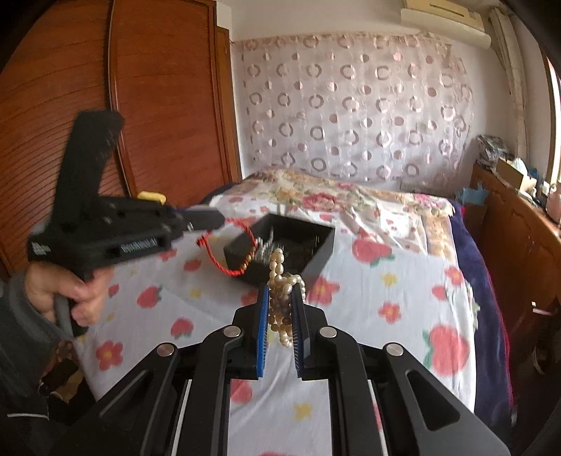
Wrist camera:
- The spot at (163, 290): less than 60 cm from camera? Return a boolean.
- True
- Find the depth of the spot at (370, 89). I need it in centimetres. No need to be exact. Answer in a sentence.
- The z-distance from the camera to the spot at (370, 89) is 145 cm.
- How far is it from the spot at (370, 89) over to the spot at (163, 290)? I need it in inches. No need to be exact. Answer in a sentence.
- The spot at (370, 89) and the spot at (163, 290) are 81 in apart.
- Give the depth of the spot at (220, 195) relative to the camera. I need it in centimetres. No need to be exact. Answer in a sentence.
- From the lens, the spot at (220, 195) is about 119 cm away.
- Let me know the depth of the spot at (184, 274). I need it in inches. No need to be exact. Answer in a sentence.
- The spot at (184, 274) sits 14 in from the camera.
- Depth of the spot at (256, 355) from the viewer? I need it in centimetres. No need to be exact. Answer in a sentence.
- Along the camera's viewing axis, the spot at (256, 355) is 7 cm out.
